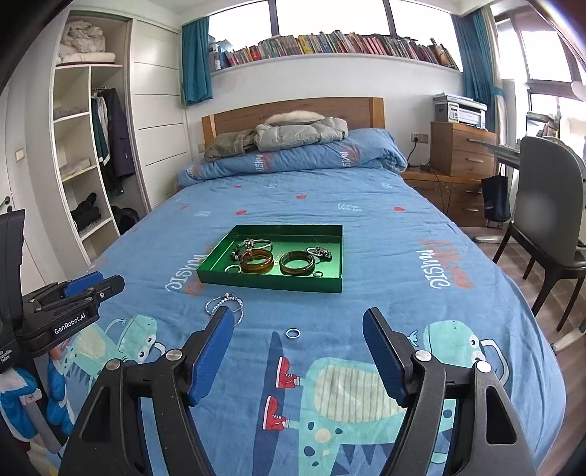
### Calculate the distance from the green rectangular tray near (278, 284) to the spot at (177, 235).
That's roughly 48.9 centimeters.

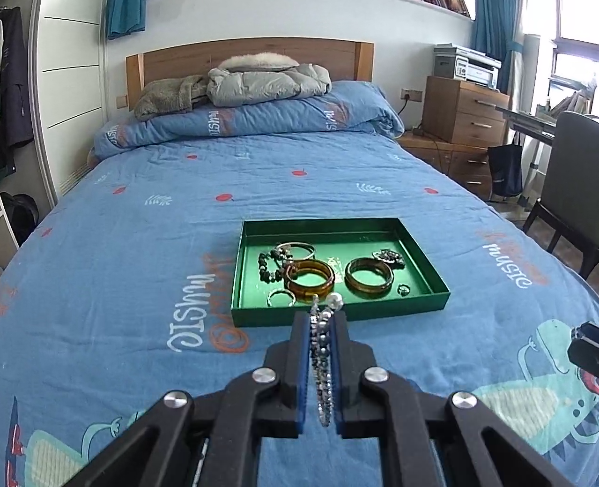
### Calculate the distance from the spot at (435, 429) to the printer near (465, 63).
That's roughly 207.2 centimeters.

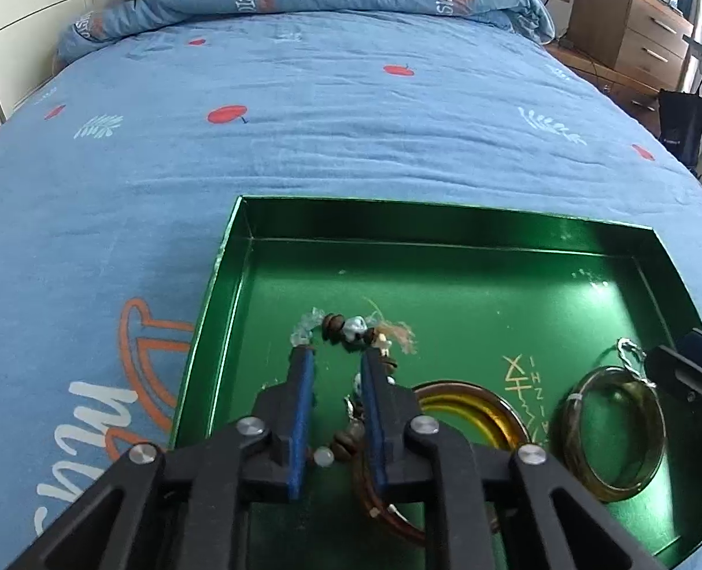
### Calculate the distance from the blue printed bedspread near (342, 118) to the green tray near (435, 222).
That's roughly 18.6 centimeters.

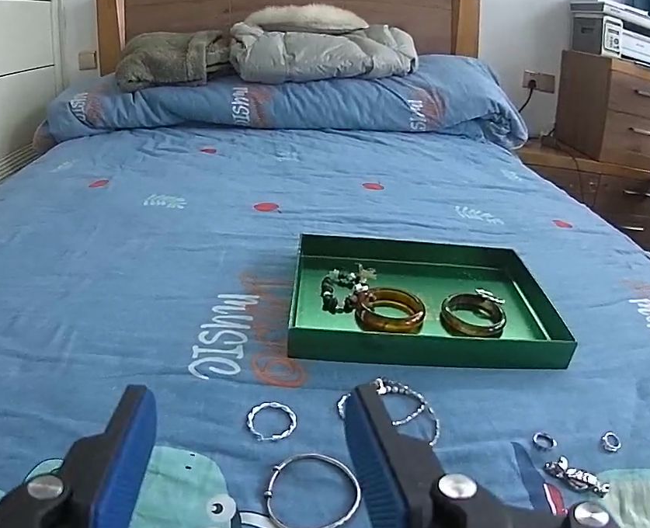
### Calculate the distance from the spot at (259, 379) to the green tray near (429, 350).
That's roughly 16.2 centimeters.

